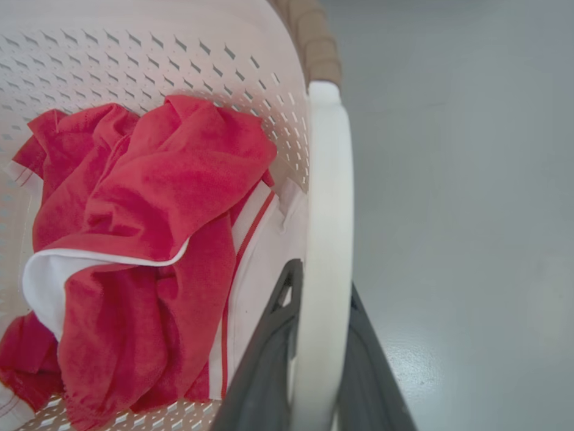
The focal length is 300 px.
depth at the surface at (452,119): 21.6 centimeters
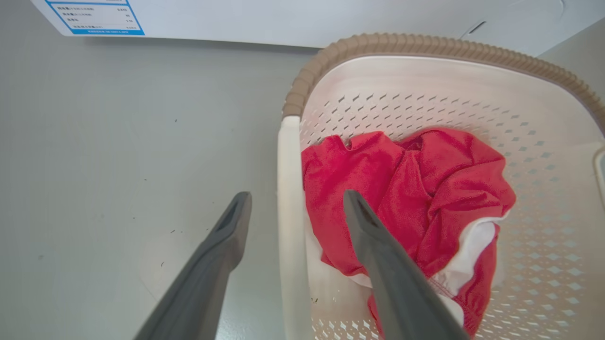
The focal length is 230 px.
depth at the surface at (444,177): 22.0 centimeters
